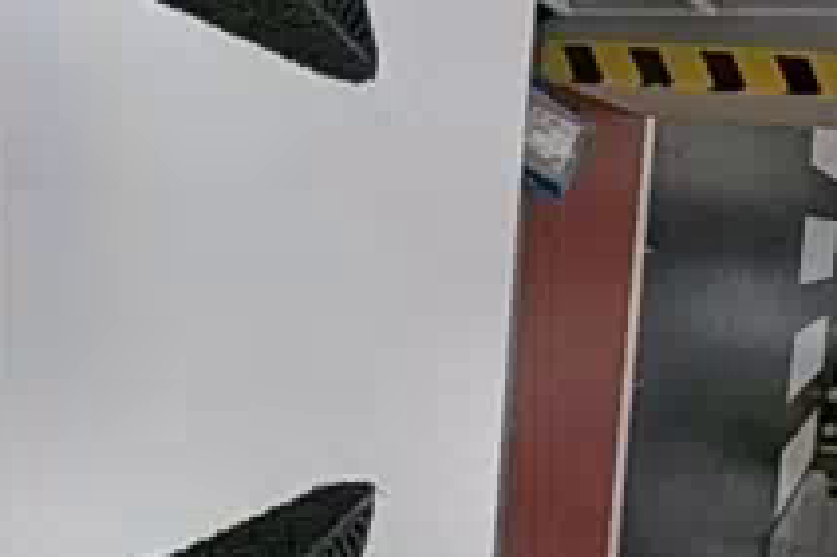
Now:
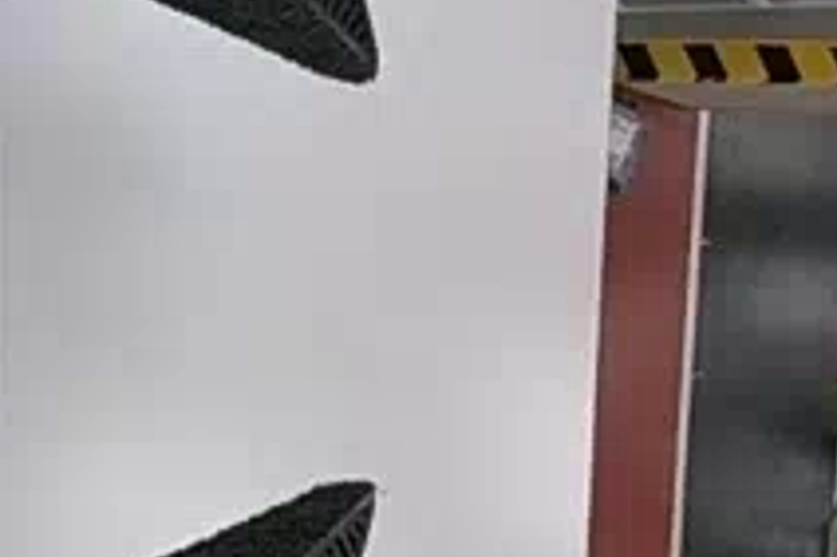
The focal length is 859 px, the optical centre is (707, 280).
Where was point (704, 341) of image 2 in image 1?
[646, 350]
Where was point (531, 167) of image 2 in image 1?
[431, 153]
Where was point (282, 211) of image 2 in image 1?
[128, 181]
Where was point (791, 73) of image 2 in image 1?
[736, 80]
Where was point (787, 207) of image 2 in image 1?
[734, 217]
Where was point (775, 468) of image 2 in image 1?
[717, 479]
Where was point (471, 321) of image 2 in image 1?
[359, 312]
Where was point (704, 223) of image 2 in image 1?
[649, 230]
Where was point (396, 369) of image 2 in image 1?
[267, 359]
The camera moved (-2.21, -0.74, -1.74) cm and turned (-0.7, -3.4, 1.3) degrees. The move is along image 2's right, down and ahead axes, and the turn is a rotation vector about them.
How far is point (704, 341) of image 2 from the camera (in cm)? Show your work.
In image 1: (646, 350)
Lens distortion: small
With the camera's turn undone = (646, 350) rotated by (0.7, 3.4, -1.3) degrees = (699, 340)
Disparity in x = 699 - 704 = -5 px, too small to triangulate
Depth: about 335.7 cm
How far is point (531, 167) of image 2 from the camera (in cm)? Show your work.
In image 1: (431, 153)
Lens distortion: small
With the camera's turn undone = (431, 153) rotated by (0.7, 3.4, -1.3) degrees = (483, 150)
Disparity in x = 483 - 531 = -48 px
Pixels from centre = 483 - 707 = -224 px
Depth = (focal length * move right - pixels from centre * move ahead) / disparity = (859 * (-2.21) - (-224) * (-1.74)) / (-48) = (-1898.39 - 389.76) / (-48) = -2288.15 / (-48) = 47.7 cm
